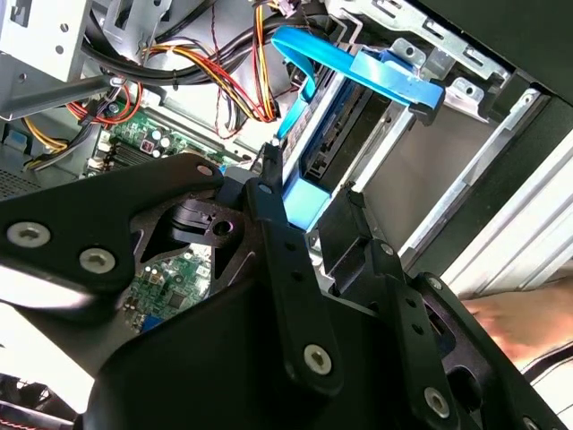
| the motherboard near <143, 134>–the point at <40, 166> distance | 0.103 meters. |
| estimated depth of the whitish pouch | Not in this picture. |
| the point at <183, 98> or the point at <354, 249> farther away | The point at <183, 98>. |
